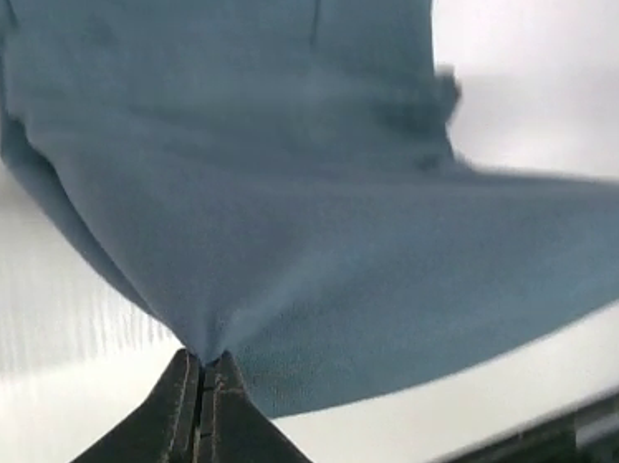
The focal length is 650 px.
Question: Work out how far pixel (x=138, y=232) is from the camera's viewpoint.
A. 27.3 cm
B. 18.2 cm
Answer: B. 18.2 cm

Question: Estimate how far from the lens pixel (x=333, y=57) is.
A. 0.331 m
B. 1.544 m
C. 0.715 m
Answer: A. 0.331 m

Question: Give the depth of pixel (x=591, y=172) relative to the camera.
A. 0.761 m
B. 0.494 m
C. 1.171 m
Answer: B. 0.494 m

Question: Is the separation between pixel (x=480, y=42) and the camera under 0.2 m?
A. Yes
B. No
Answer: B. No

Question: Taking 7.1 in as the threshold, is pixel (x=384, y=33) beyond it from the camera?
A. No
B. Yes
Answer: B. Yes

